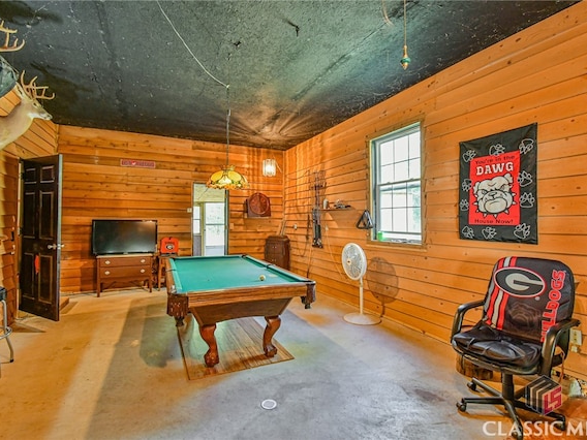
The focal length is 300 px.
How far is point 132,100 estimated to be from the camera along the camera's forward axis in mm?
3982

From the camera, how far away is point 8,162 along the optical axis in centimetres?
346

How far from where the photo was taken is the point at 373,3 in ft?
7.43

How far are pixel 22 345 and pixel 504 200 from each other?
4834 millimetres

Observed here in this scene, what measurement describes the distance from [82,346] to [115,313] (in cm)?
111

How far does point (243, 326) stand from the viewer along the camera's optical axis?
3.63m

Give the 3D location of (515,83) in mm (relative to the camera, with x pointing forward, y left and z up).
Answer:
(2676, -1884, 1169)

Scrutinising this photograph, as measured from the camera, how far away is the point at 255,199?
246 inches

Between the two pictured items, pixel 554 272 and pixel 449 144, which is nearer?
pixel 554 272

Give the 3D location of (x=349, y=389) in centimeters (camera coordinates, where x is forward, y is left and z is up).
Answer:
(234, -43, -130)

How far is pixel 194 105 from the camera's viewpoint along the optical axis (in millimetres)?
4167

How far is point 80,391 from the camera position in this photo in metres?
2.21

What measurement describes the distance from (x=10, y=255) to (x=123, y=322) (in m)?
1.60

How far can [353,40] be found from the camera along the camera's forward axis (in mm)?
2717

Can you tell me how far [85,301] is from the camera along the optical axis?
15.1 ft

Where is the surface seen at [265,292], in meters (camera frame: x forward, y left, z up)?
(2.50, 0.24, -0.60)

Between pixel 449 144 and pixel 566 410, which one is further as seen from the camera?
pixel 449 144

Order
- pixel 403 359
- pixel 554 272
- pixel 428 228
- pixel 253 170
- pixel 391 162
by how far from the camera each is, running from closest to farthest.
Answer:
1. pixel 554 272
2. pixel 403 359
3. pixel 428 228
4. pixel 391 162
5. pixel 253 170

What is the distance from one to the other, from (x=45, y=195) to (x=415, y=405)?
4.62m

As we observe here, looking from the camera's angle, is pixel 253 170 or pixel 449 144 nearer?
pixel 449 144

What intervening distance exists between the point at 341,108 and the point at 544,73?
2.26m

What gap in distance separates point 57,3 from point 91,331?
3.21 m

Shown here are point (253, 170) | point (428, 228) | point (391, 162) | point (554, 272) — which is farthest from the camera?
point (253, 170)
